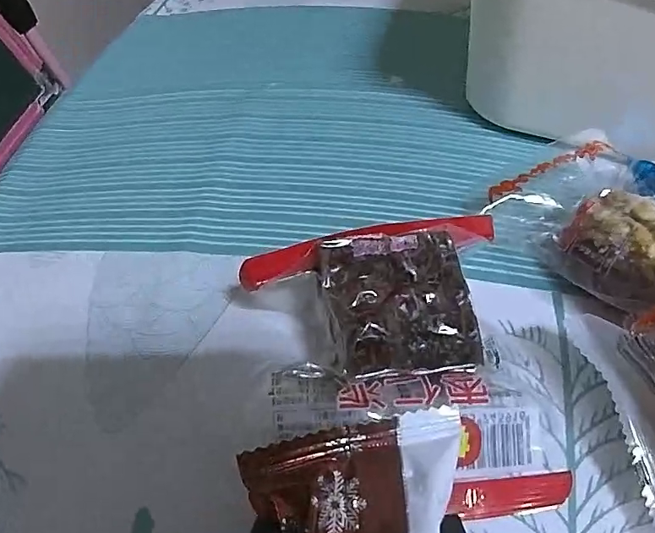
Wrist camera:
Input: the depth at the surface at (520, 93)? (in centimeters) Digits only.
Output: 19.6
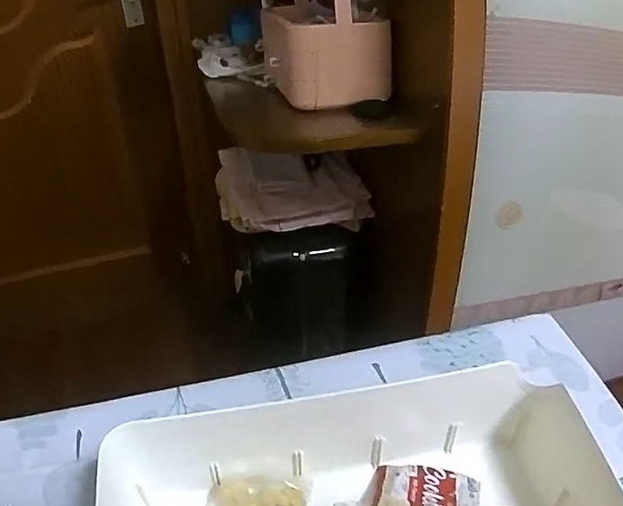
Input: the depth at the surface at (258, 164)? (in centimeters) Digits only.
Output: 122.9
